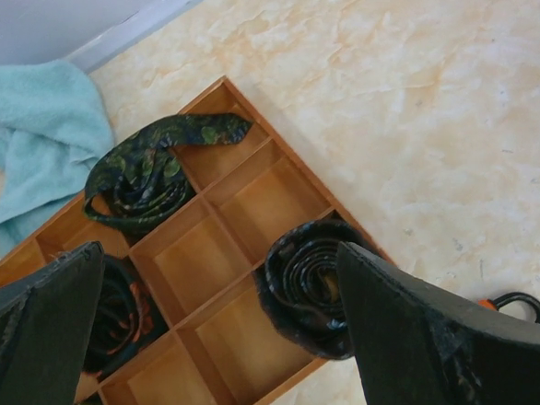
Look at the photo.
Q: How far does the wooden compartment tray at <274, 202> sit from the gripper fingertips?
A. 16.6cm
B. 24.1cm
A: B.
